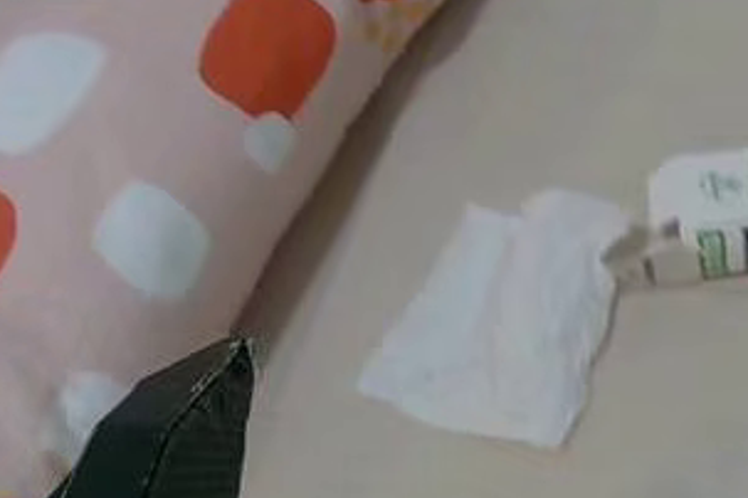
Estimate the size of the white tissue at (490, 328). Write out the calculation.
Actual size ≈ 8.9 cm
Edges: (460, 430), (530, 197)
Size in the image = √((530 − 460)² + (430 − 197)²) = 243 px
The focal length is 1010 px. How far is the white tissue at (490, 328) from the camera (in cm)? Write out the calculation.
Depth = focal length × actual size / size in the image = 1010 × 8.9 / 243 = 37.0 cm
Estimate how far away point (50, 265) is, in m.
0.348
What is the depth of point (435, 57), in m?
0.501
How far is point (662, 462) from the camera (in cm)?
32.4
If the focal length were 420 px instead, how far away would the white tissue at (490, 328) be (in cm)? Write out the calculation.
Depth = focal length × actual size / size in the image = 420 × 8.9 / 243 = 15.4 cm
